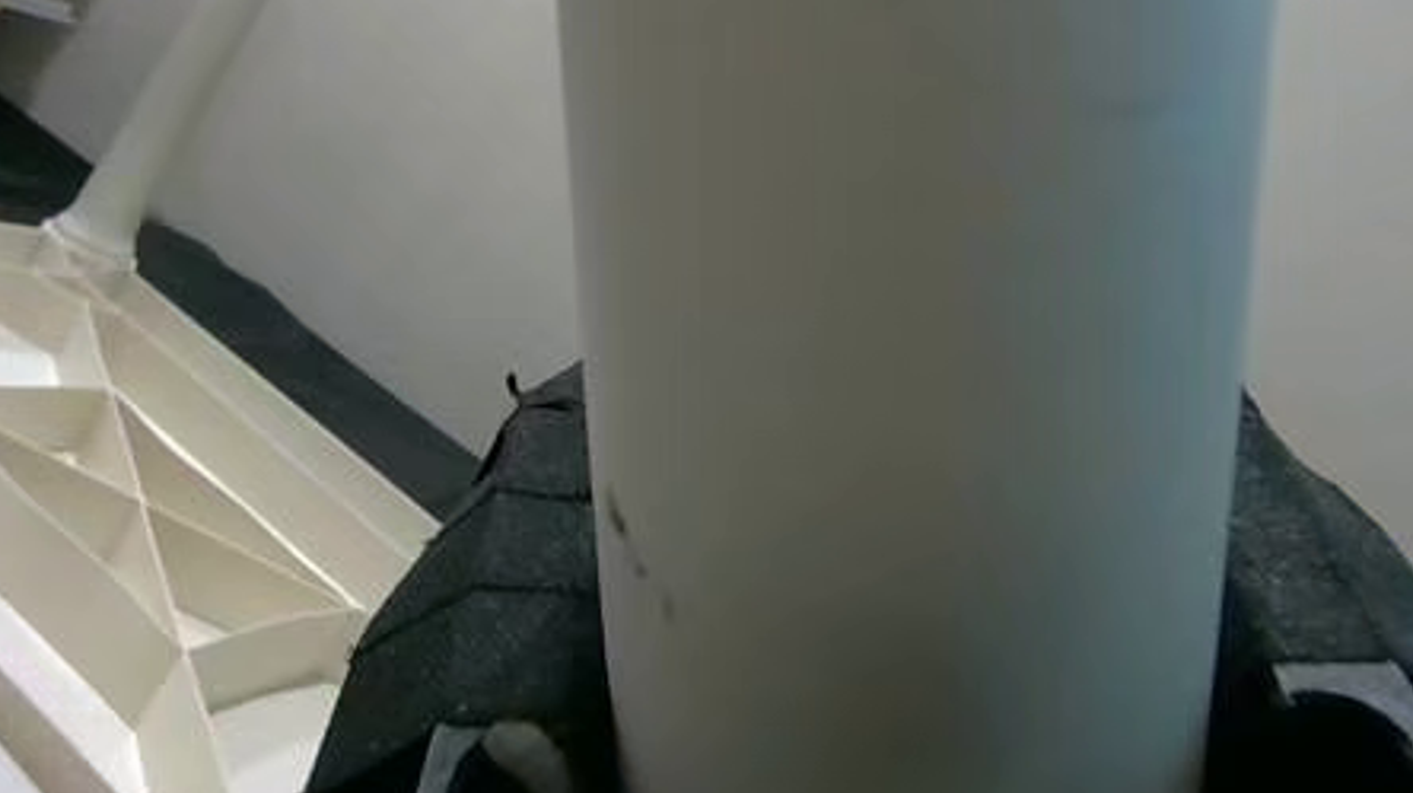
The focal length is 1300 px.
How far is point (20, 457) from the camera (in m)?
0.514
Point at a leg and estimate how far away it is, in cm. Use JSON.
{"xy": [918, 97], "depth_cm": 5.3}
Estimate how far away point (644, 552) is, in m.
0.058
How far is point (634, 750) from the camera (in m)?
0.061
